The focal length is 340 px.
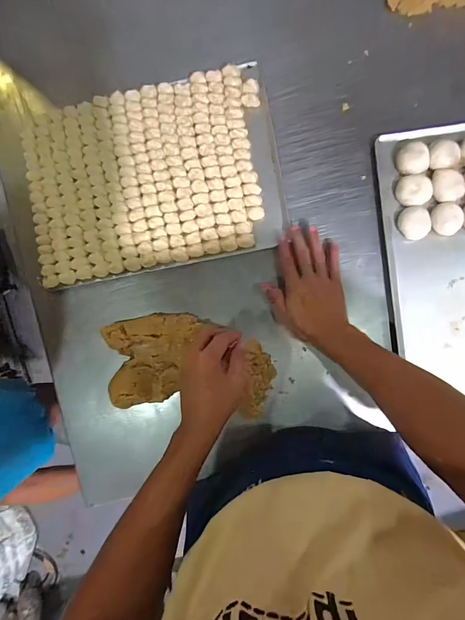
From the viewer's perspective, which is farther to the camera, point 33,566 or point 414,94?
point 33,566

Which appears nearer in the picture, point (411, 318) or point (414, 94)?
point (411, 318)

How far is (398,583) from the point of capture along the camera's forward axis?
26.4 cm

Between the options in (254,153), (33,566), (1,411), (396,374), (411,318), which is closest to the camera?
(396,374)

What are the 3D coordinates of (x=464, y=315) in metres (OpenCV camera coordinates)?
(0.369, 0.009, 0.538)

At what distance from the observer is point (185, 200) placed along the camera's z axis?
609 mm

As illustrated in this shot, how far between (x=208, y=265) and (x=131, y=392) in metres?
0.263

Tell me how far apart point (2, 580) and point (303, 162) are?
2.053 m

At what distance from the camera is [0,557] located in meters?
1.495

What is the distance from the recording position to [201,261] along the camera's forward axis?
2.025 ft

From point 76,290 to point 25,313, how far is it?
1.305m

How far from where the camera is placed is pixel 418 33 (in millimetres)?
599

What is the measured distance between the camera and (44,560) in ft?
5.275

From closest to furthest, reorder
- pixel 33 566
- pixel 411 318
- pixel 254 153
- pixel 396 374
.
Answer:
pixel 396 374 → pixel 411 318 → pixel 254 153 → pixel 33 566

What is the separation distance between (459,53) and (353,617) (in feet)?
2.705

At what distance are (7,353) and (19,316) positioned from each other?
18.4 centimetres

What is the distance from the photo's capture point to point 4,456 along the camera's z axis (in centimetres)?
67.8

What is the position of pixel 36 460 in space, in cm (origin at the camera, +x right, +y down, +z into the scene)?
(-44.6, 34.4, 76.9)

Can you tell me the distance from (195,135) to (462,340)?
57.3 cm

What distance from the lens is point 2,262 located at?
5.482 feet

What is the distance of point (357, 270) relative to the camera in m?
0.603

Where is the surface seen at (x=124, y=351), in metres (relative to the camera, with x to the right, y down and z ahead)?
(-0.191, 0.073, 0.597)

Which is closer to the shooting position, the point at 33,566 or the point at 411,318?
the point at 411,318
